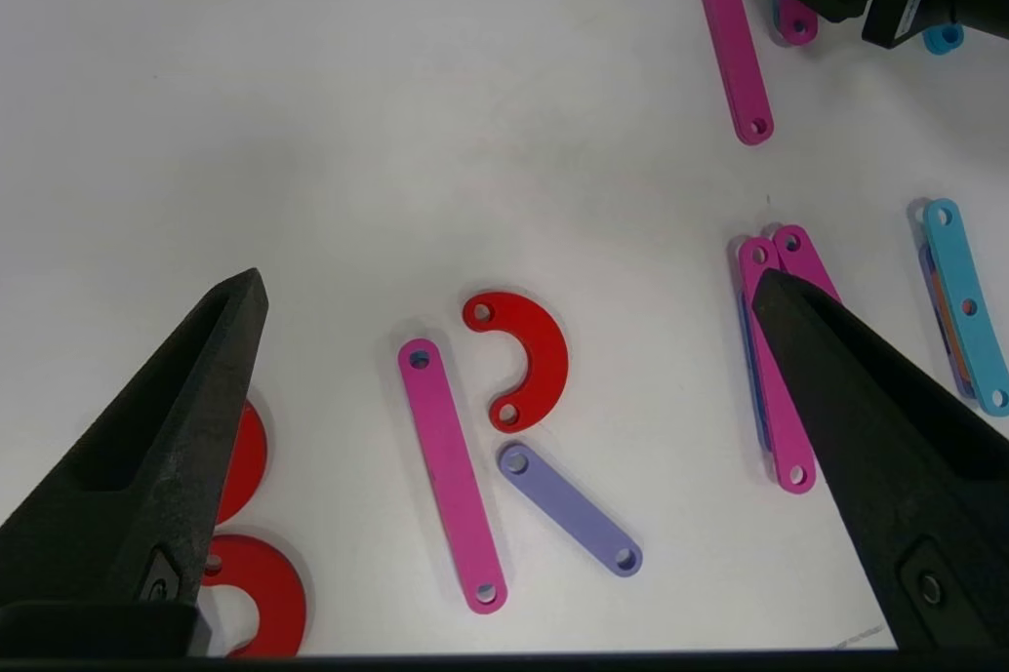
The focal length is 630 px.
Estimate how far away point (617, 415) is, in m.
0.32
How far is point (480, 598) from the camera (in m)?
0.30
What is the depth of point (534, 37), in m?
0.33
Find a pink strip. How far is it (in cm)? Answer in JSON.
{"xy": [453, 478], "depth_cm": 29.3}
